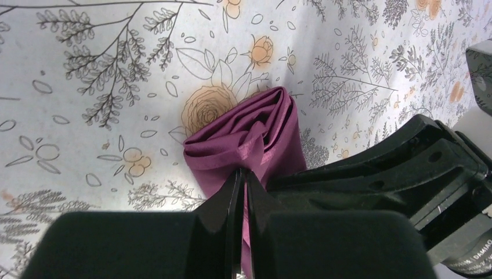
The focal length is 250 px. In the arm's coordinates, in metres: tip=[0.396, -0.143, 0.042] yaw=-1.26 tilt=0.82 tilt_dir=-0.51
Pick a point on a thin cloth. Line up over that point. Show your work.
Thin cloth: pixel (250, 139)
Going straight down, the gripper lands at: (217, 157)
Gap right in the image ≈ 0.004 m
Gap up in the image ≈ 0.021 m
Image right, in the arm's axes = (cos(yaw), sin(yaw)) = (cos(-1.26), sin(-1.26)) = (0.306, -0.952)
Image up, in the arm's axes = (-sin(yaw), cos(yaw)) = (0.952, 0.306)
Move = gap right × image right + gap up × image up = 0.004 × (0.306, -0.952) + 0.021 × (0.952, 0.306) = (0.021, 0.003) m
New position = tip + move = (0.396, -0.143) + (0.021, 0.003) = (0.417, -0.140) m
Distance to move = √(0.021² + 0.003²) = 0.021 m
Lined up before the move (within 0.02 m)? 0.021 ≥ 0.02, so no
